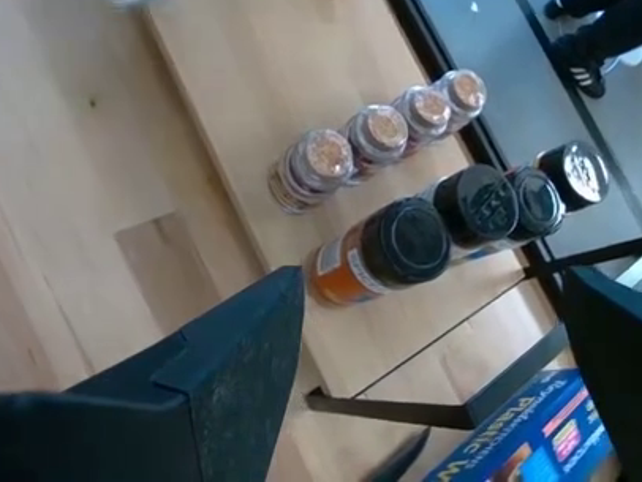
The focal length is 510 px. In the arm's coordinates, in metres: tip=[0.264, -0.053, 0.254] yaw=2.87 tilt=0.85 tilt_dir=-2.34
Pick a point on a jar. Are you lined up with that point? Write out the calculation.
Jar: pixel (386, 258)
Going straight down, the gripper lands at: (209, 356)
Error right in the image ≈ 0.052 m
Error up in the image ≈ 0.039 m
Image right, in the arm's axes = (cos(yaw), sin(yaw)) = (cos(2.87), sin(2.87)) = (-0.963, 0.268)
Image up, in the arm's axes = (-sin(yaw), cos(yaw)) = (-0.268, -0.963)
Move = error right · image right + error up · image up = 0.052 · (-0.963, 0.268) + 0.039 · (-0.268, -0.963) = (-0.061, -0.024) m
Goal = tip + move = (0.264, -0.053) + (-0.061, -0.024) = (0.203, -0.077) m
Length of the move = √((-0.061)² + (-0.024)²) = 0.066 m
Lined up (within 0.02 m)? 0.066 ≥ 0.02, so no
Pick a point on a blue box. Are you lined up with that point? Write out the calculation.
Blue box: pixel (541, 443)
Going straight down, the gripper lands at: (209, 356)
Error right in the image ≈ 0.228 m
Error up in the image ≈ -0.056 m
Image right, in the arm's axes = (cos(yaw), sin(yaw)) = (cos(2.87), sin(2.87)) = (-0.963, 0.268)
Image up, in the arm's axes = (-sin(yaw), cos(yaw)) = (-0.268, -0.963)
Move = error right · image right + error up · image up = 0.228 · (-0.963, 0.268) + (-0.056) · (-0.268, -0.963) = (-0.205, 0.115) m
Goal = tip + move = (0.264, -0.053) + (-0.205, 0.115) = (0.059, 0.062) m
Length of the move = √((-0.205)² + 0.115²) = 0.235 m
Lined up (within 0.02 m)? 0.235 ≥ 0.02, so no
